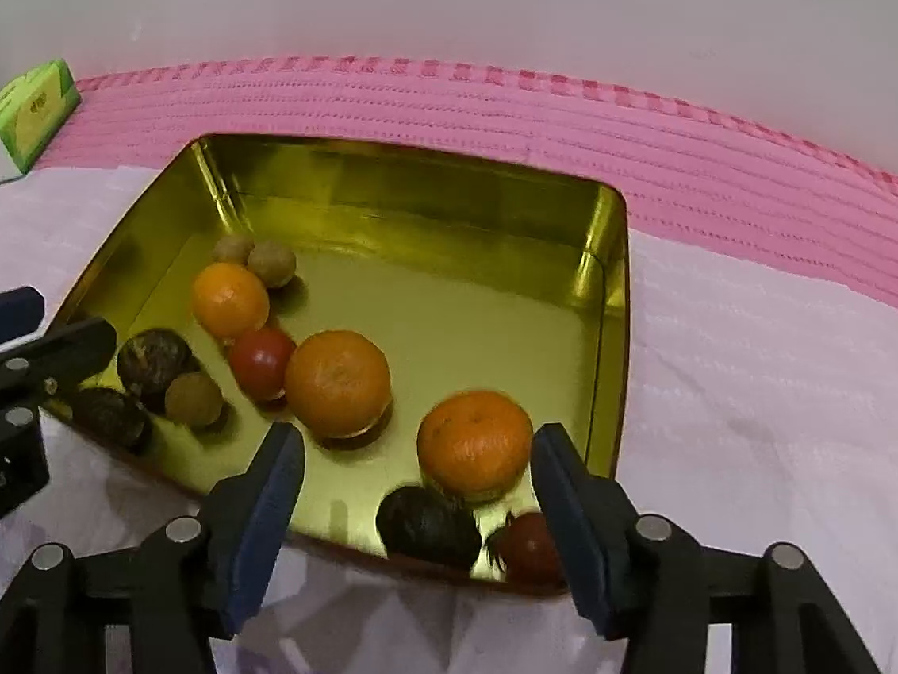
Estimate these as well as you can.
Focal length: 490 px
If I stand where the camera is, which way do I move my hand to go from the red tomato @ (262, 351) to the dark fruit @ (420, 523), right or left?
right
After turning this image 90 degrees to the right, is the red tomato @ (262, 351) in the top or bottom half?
top
